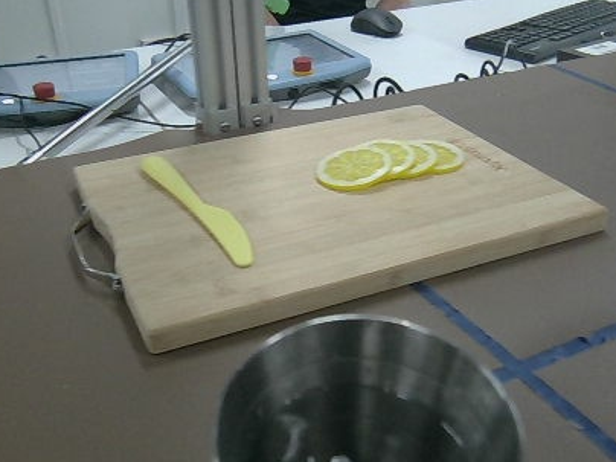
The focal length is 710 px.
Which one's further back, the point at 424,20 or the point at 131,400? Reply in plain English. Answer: Out of the point at 424,20 and the point at 131,400, the one further from the camera is the point at 424,20.
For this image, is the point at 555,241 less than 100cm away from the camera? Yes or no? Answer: Yes.
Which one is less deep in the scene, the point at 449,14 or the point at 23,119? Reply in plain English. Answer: Comparing how far the point at 449,14 and the point at 23,119 are from the camera, the nearer is the point at 23,119.
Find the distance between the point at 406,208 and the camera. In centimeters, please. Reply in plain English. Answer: The distance from the camera to the point at 406,208 is 50.0cm.
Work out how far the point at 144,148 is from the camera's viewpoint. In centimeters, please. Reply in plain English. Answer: From the look of it, the point at 144,148 is 62.0cm from the camera.
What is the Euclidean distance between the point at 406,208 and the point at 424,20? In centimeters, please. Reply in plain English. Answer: The point at 406,208 and the point at 424,20 are 103.1cm apart.
